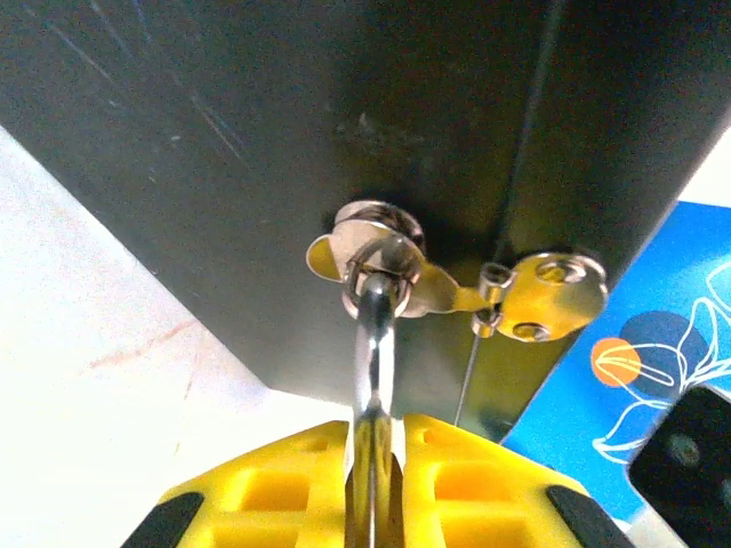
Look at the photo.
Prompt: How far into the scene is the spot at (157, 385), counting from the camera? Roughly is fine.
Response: 4 inches

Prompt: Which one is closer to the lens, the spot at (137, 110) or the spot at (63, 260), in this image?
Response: the spot at (137, 110)

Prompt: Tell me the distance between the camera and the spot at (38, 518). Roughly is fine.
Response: 3 inches

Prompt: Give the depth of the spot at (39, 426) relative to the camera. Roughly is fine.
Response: 3 inches

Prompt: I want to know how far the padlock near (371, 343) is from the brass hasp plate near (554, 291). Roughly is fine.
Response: 1 inch

